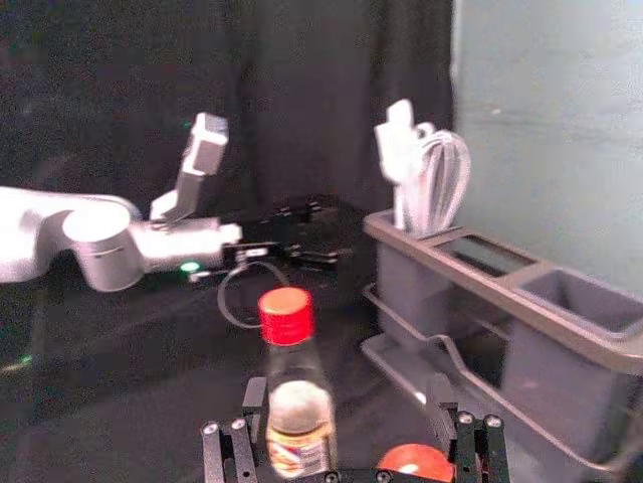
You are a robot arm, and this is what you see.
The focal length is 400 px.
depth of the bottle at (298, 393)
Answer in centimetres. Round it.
22 centimeters.
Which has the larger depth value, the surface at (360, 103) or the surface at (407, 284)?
The surface at (360, 103).
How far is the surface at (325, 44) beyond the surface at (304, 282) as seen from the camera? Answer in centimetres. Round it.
24 centimeters.
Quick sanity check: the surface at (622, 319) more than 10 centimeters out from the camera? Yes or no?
Yes.
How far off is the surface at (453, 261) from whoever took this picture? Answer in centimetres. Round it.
28 centimeters.
